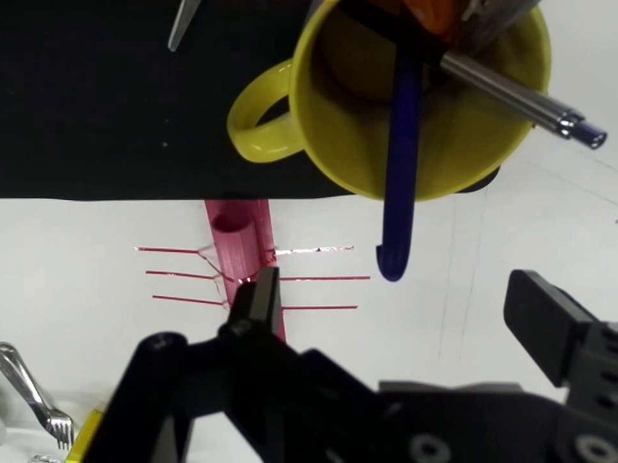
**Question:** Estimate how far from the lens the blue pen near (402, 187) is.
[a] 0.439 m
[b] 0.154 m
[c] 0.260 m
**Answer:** [b] 0.154 m

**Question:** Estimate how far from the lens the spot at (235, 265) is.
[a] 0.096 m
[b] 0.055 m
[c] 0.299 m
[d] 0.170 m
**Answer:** [c] 0.299 m

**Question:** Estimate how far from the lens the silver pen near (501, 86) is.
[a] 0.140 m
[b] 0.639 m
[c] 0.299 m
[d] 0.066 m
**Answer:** [a] 0.140 m

